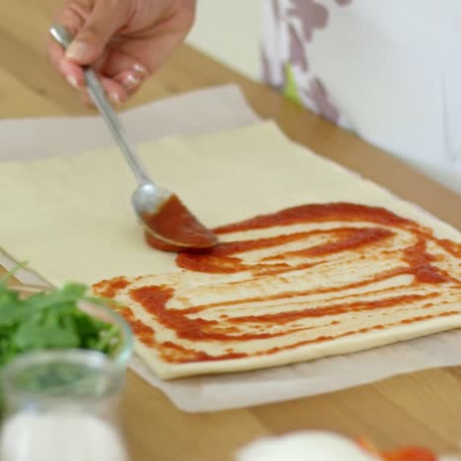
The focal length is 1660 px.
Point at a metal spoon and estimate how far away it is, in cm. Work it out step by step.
Location: (148, 194)
Opposite edges: (53, 27), (187, 247)
Size in pixels = √((187 - 53)² + (247 - 27)²) = 258 px
Real size ≈ 18.5 cm
Depth = focal length · real size / size in pixels = 1660 · 18.5 / 258 = 119.0 cm
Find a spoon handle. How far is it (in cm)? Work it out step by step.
Location: (104, 109)
Opposite edges: (57, 25), (150, 182)
Size in pixels = √((150 - 57)² + (182 - 25)²) = 182 px
Real size ≈ 13.5 cm
Depth = focal length · real size / size in pixels = 1660 · 13.5 / 182 = 123.1 cm
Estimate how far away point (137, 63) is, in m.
1.333
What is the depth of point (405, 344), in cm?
108.6
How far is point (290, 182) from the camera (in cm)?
129.5
